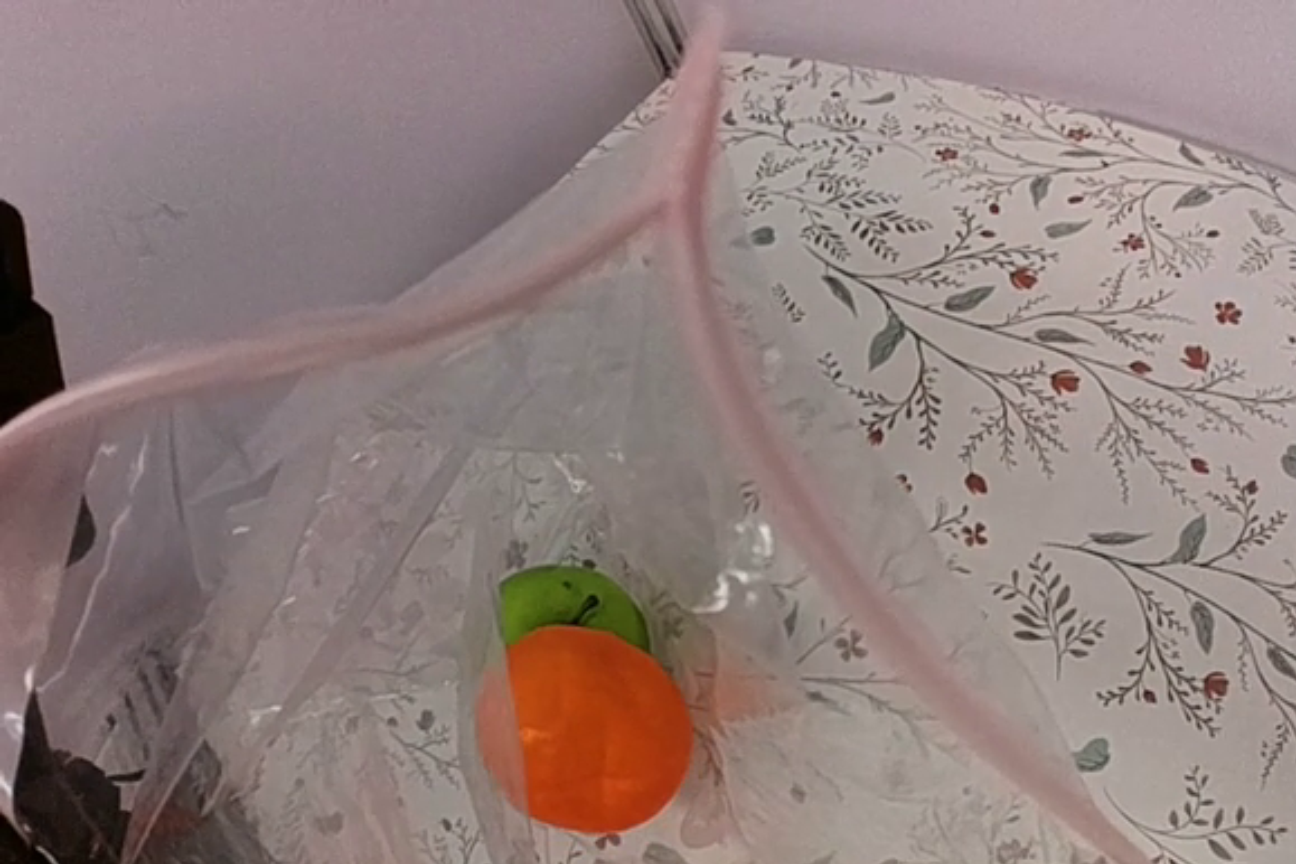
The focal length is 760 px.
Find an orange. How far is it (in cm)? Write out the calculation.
Position in the image: (605, 721)
Edges: (536, 818), (632, 646)
Span in pixels = √((632 − 536)² + (818 − 646)²) = 197 px
Actual span ≈ 7.4 cm
Distance from the camera = focal length × actual span ÷ span in pixels = 760 × 7.4 ÷ 197 = 28.5 cm
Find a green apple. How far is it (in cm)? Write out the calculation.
Position in the image: (553, 594)
Edges: (499, 602), (638, 609)
Span in pixels = √((638 − 499)² + (609 − 602)²) = 139 px
Actual span ≈ 6.0 cm
Distance from the camera = focal length × actual span ÷ span in pixels = 760 × 6.0 ÷ 139 = 32.8 cm
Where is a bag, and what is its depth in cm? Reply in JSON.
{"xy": [316, 493], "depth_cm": 46.9}
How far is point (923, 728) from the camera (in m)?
0.304
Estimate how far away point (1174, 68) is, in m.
0.372
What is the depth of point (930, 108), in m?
0.476
